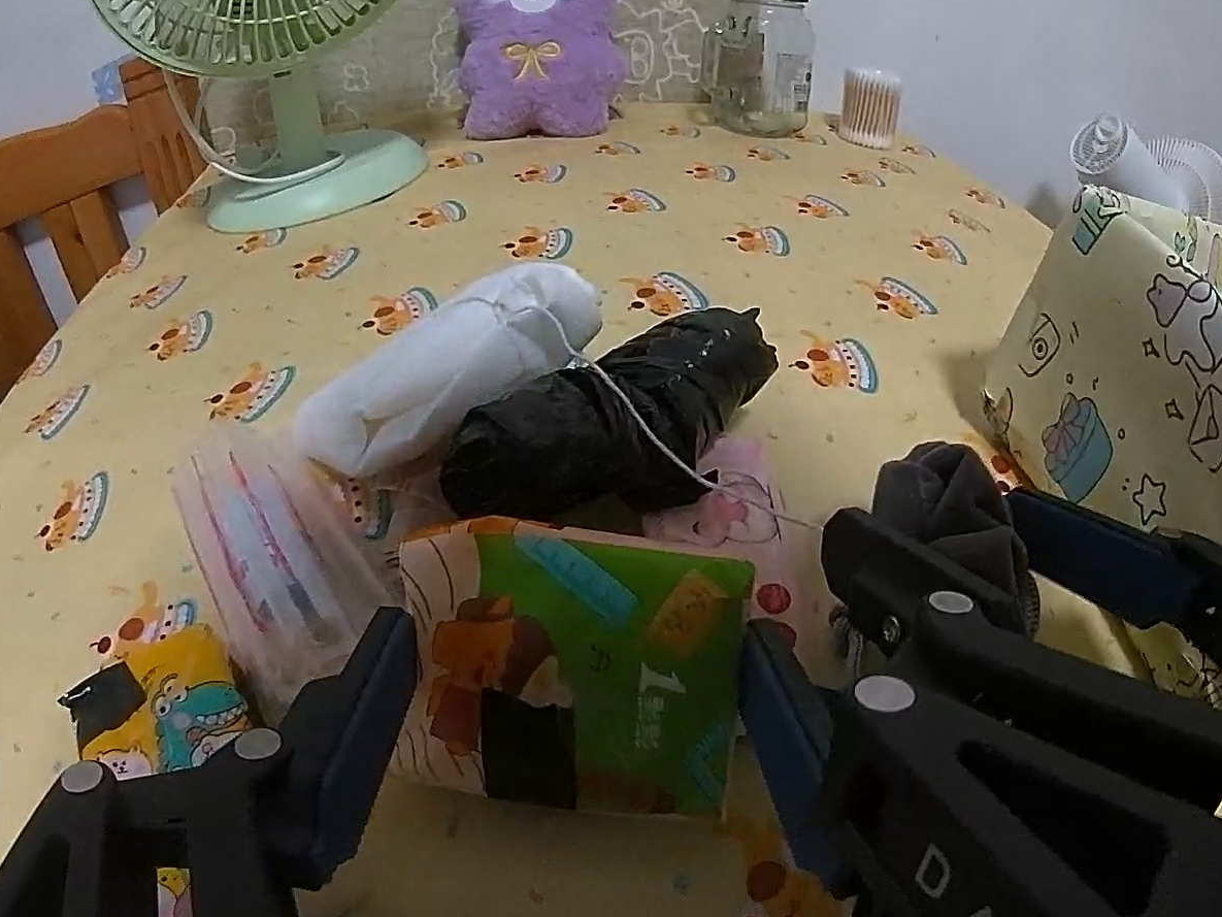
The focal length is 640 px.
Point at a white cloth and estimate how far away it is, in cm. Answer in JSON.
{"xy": [395, 410], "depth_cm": 15.2}
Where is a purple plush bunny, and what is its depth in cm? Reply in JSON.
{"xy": [543, 65], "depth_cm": 42.8}
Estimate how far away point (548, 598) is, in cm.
11.3
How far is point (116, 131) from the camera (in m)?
0.454
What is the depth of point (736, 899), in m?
0.104
